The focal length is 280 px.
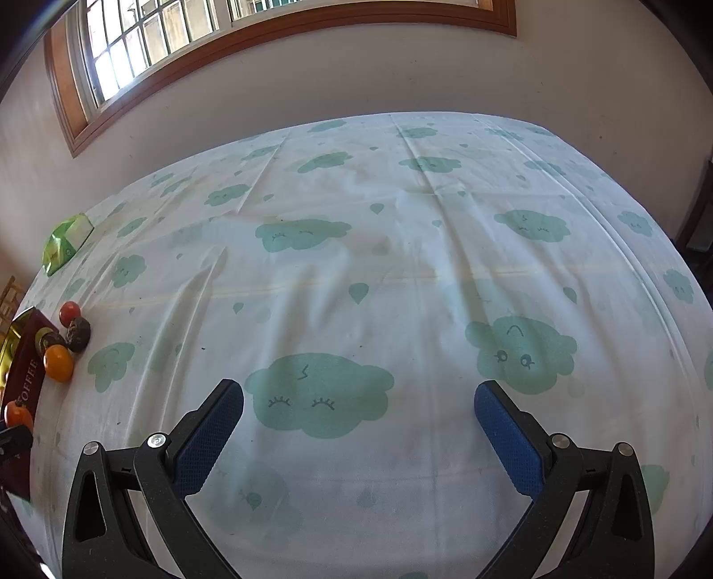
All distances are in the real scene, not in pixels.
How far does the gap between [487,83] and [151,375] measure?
857 mm

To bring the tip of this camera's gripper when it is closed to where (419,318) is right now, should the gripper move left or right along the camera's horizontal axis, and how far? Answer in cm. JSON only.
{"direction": "right", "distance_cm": 3.1}

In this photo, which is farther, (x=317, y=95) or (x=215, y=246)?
(x=317, y=95)

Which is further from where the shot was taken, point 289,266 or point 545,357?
point 289,266

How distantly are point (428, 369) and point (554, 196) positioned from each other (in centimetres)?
23.0

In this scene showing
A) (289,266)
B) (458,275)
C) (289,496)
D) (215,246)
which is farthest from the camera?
(215,246)

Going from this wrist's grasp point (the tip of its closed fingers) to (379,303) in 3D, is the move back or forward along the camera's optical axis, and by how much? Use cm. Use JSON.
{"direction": "forward", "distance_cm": 2.1}

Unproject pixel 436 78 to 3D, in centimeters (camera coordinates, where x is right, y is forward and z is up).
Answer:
(19.8, 49.7, 56.3)

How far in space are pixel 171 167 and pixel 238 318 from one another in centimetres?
53.5

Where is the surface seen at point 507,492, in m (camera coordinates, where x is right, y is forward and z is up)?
(0.062, 0.081, -0.079)

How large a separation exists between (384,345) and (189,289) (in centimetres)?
15.1

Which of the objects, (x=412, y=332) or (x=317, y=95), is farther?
(x=317, y=95)

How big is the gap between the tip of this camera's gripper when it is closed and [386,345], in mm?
20

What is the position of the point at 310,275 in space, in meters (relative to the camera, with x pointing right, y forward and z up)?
(-0.030, 0.171, 0.017)

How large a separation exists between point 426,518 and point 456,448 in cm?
3.3

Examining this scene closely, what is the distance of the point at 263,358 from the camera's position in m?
0.137

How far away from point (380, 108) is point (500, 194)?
0.541m

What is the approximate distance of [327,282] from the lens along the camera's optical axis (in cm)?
16.5

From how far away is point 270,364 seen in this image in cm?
13.4

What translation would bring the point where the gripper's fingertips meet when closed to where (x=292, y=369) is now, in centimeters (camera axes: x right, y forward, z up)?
(-3.4, 0.2, 0.3)

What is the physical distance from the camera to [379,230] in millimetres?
191

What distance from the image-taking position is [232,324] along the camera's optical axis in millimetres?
154

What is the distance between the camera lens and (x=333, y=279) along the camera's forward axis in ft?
0.544

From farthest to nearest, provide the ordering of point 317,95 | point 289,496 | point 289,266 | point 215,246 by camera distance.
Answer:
point 317,95, point 215,246, point 289,266, point 289,496

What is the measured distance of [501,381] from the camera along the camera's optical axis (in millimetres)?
113

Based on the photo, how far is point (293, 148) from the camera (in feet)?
1.110

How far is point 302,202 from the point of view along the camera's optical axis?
9.09 inches
